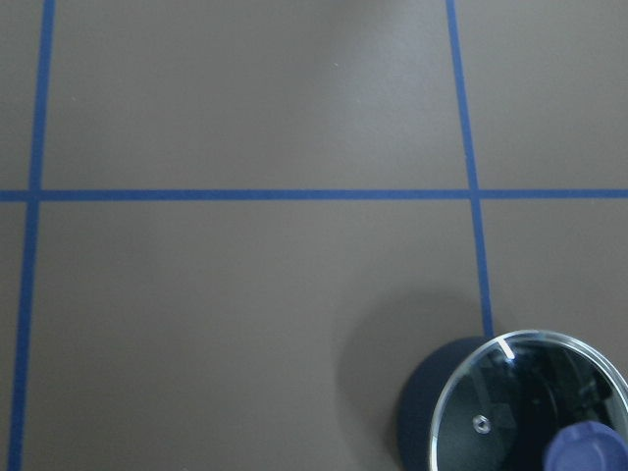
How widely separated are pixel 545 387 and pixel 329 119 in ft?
1.01

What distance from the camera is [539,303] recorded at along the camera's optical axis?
44.4 cm

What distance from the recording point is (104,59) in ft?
1.36

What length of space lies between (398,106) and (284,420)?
1.030 ft

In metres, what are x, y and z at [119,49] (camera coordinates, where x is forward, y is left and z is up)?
(0.417, 0.179, 0.173)

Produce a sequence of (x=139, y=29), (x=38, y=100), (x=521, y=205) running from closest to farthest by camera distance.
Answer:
(x=38, y=100) → (x=139, y=29) → (x=521, y=205)

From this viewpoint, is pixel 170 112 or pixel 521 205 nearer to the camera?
pixel 170 112

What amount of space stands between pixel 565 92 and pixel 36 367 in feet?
1.88

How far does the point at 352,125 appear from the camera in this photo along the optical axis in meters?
0.44

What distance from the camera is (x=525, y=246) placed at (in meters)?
0.45

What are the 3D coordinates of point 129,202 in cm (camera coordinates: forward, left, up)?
(39.6, 16.1, 3.0)

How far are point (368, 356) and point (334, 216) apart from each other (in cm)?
13.1

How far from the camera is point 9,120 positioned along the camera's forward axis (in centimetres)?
39.1

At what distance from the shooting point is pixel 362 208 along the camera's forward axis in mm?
430

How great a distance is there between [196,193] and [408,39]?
0.27 m

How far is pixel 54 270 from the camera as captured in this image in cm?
37.6

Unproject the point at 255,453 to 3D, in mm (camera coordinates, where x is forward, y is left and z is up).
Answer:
(378, 48, -180)

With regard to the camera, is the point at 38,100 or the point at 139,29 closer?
the point at 38,100

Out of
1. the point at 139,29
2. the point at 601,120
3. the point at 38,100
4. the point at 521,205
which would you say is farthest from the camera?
the point at 601,120

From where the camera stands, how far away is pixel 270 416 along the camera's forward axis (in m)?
0.39

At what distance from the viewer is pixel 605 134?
49.1cm

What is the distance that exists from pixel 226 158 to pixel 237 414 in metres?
0.22
